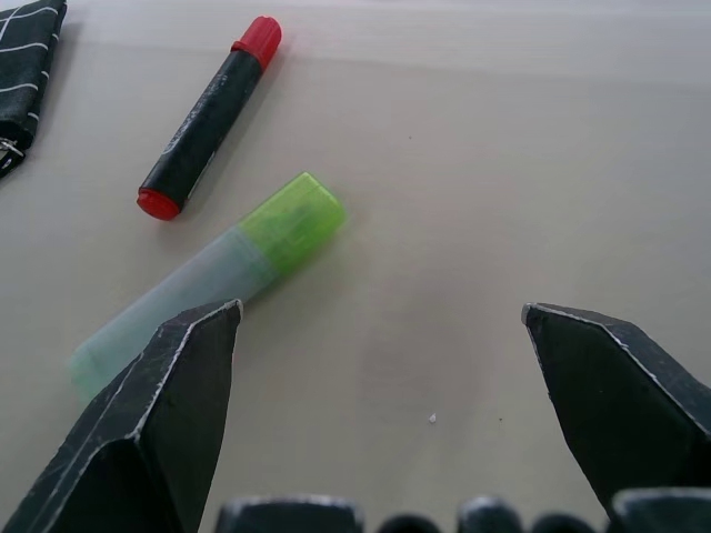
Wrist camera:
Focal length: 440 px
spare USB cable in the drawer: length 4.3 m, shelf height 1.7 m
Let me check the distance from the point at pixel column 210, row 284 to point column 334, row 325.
Roughly 0.049 m.
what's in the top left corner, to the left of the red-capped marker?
A dark pouch with thin white lines is to the left of the marker.
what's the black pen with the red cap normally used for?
It's a marker, normally used for writing or drawing.
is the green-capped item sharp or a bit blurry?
A bit blurry
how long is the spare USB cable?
The spare USB cable is 4.3 m long.
